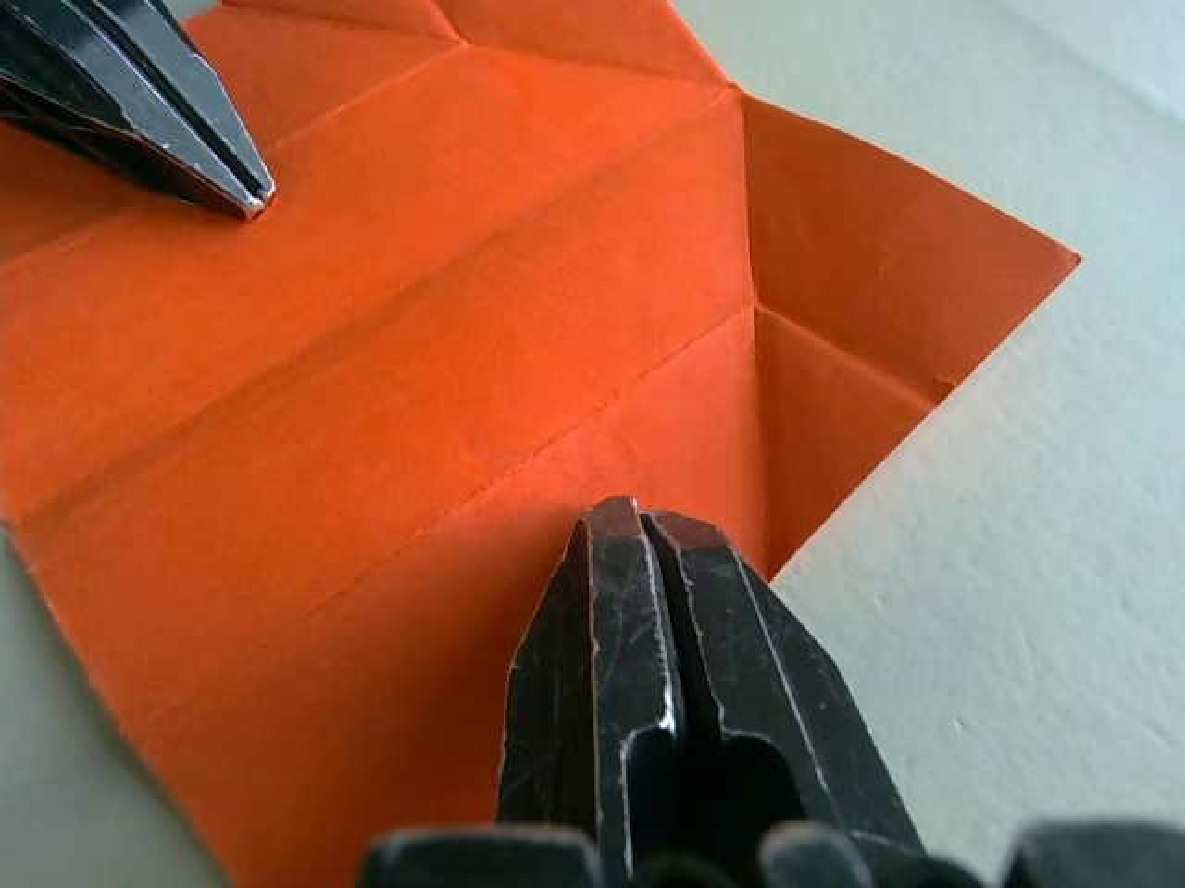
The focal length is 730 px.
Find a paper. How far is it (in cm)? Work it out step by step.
Location: (552, 276)
Edges: (63, 630), (715, 68)
Size in the image = sqrt((715 - 63)^2 + (630 - 68)^2) = 861 px
Physical size ≈ 14.4 cm
Distance from the camera = focal length * physical size / size in the image = 730 * 14.4 / 861 = 12.2 cm
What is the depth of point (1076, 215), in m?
0.136
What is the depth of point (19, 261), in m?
0.115
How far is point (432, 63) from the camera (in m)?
0.138
